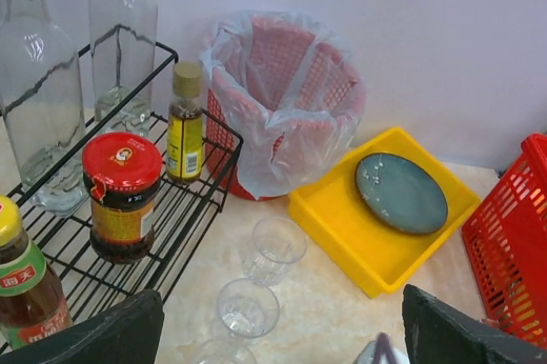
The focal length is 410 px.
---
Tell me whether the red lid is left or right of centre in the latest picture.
left
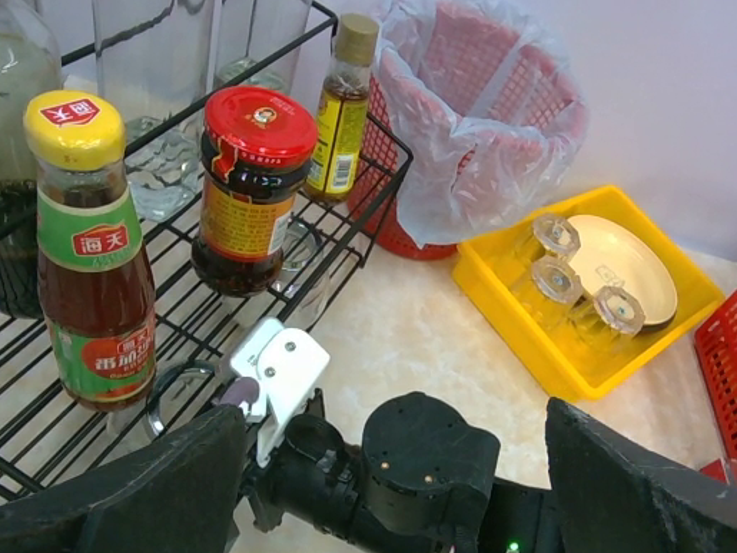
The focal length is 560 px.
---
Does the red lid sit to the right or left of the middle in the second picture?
left
